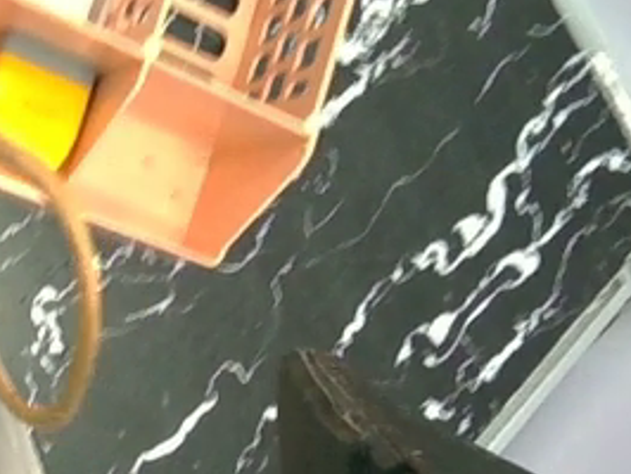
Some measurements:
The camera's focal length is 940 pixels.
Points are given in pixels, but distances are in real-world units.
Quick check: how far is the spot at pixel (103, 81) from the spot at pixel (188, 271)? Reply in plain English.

It's about 12.0 centimeters.

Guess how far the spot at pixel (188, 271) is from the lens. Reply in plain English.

Maybe 46.9 centimeters.

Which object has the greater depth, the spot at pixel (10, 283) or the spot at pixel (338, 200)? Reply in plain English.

The spot at pixel (338, 200), I'd say.

